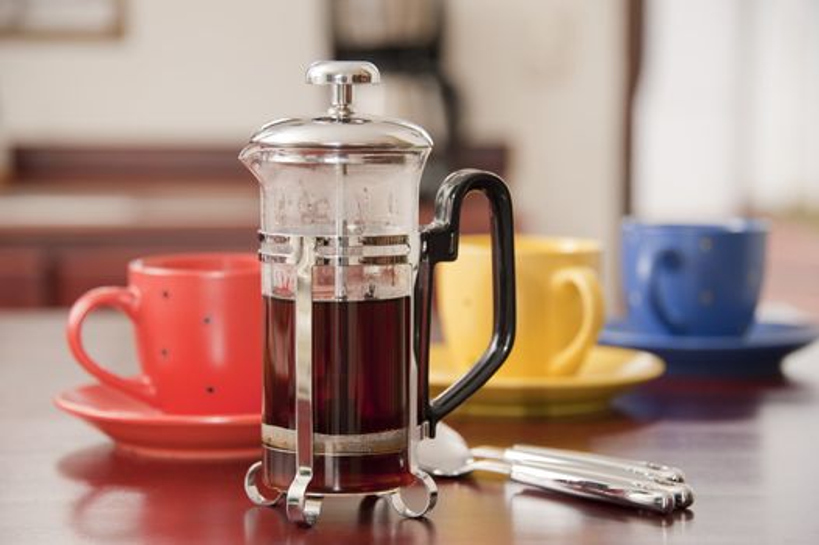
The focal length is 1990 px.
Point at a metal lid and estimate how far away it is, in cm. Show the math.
Location: (343, 119)
Endpoints: (259, 130), (425, 131)
Apparent size = √((425 − 259)² + (131 − 130)²) = 166 px
Actual size ≈ 6.6 cm
Depth = focal length × actual size ÷ apparent size = 1990 × 6.6 ÷ 166 = 79.1 cm
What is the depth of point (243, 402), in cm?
92.4
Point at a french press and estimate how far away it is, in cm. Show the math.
Location: (358, 299)
Endpoints: (349, 492), (368, 63)
Apparent size = √((368 − 349)² + (492 − 63)²) = 429 px
Actual size ≈ 17.4 cm
Depth = focal length × actual size ÷ apparent size = 1990 × 17.4 ÷ 429 = 80.7 cm
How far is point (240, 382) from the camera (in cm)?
92.4
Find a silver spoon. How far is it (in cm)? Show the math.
Location: (541, 474)
Endpoints: (419, 449), (674, 505)
Apparent size = √((674 − 419)² + (505 − 449)²) = 261 px
Actual size ≈ 11.0 cm
Depth = focal length × actual size ÷ apparent size = 1990 × 11.0 ÷ 261 = 83.9 cm
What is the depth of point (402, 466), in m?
0.811
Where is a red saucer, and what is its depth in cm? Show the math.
Location: (162, 427)
Endpoints: (55, 404), (260, 447)
Apparent size = √((260 − 55)² + (447 − 404)²) = 209 px
Actual size ≈ 9.6 cm
Depth = focal length × actual size ÷ apparent size = 1990 × 9.6 ÷ 209 = 91.4 cm
